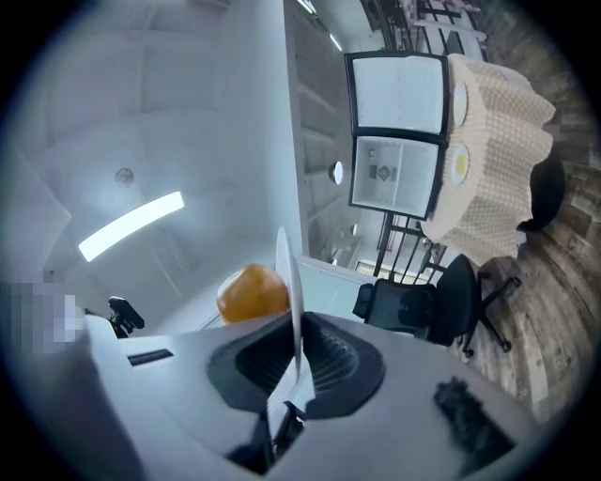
**Question:** Estimate the distance from the camera to the spot at pixel x=216, y=159.
a) 221 cm
b) 451 cm
**Answer:** a)

**Question:** Distance of the bun at x=251, y=291 from the lens?
a) 32 cm
b) 18 cm
c) 11 cm
**Answer:** c)

**Question:** Let me know whether the spot at pixel x=226, y=215 is farther from the camera than 400 cm.
a) Yes
b) No
**Answer:** b)

**Question:** Could you estimate how far the spot at pixel x=360, y=309 is from the camera?
a) 14 cm
b) 60 cm
c) 29 cm
d) 125 cm
**Answer:** d)

**Question:** Is the spot at pixel x=310, y=273 in front of the spot at pixel x=428, y=181, as seen from the camera?
a) No
b) Yes
**Answer:** a)

**Question:** does the spot at pixel x=229, y=221 exceed 200 cm in distance from the camera
a) No
b) Yes
**Answer:** b)

